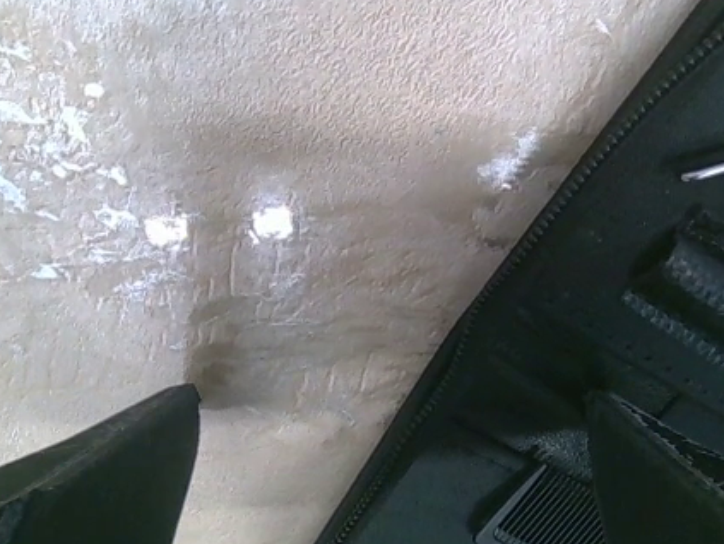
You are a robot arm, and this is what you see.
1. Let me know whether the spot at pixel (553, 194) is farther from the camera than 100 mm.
Yes
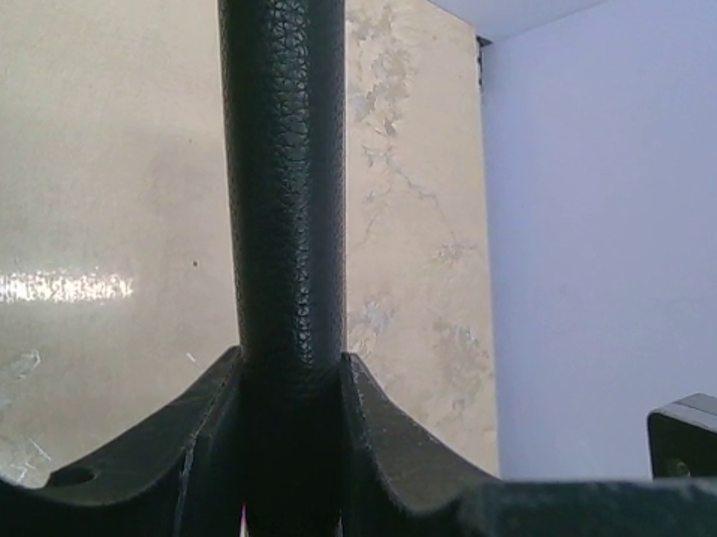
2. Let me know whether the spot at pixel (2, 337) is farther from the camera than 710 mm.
No
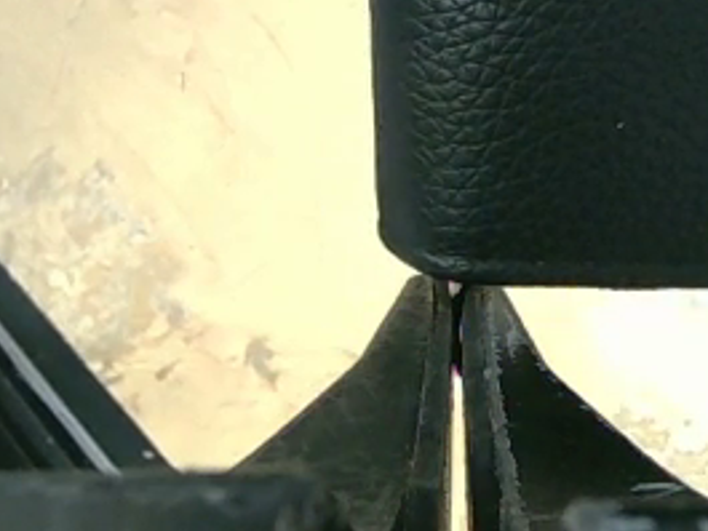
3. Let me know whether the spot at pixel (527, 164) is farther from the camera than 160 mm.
No
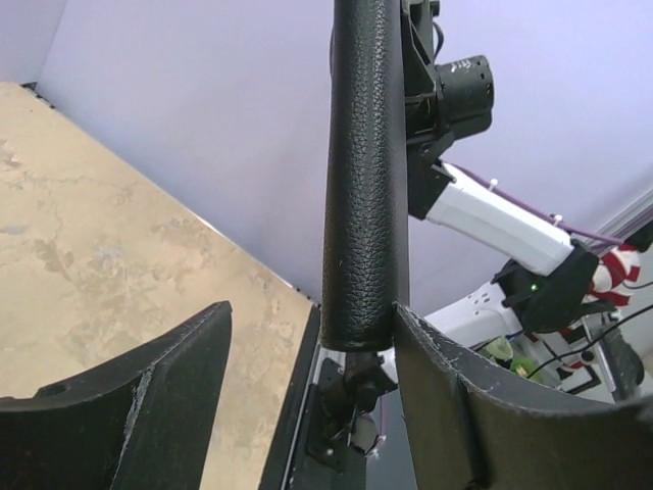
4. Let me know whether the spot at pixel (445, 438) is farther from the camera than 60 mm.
Yes
